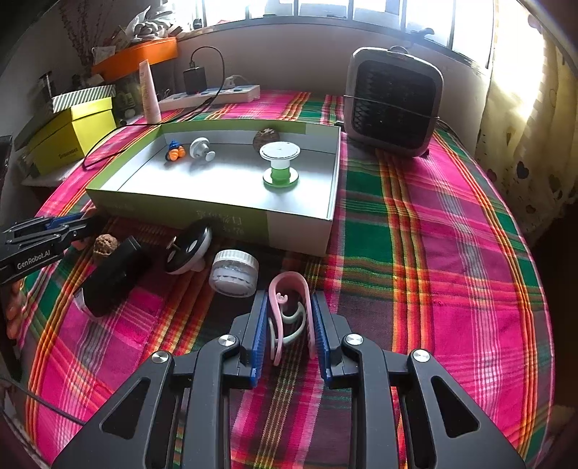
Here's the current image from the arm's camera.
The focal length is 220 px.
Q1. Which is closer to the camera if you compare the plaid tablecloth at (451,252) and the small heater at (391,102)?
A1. The plaid tablecloth.

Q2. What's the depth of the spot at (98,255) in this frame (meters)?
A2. ~0.121 meters.

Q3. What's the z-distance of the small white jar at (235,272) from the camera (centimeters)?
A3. ~11.5 centimeters.

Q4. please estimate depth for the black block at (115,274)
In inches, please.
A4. ~4.4 inches.

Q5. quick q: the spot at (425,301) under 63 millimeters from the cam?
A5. No.

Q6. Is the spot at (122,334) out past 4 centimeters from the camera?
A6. Yes.

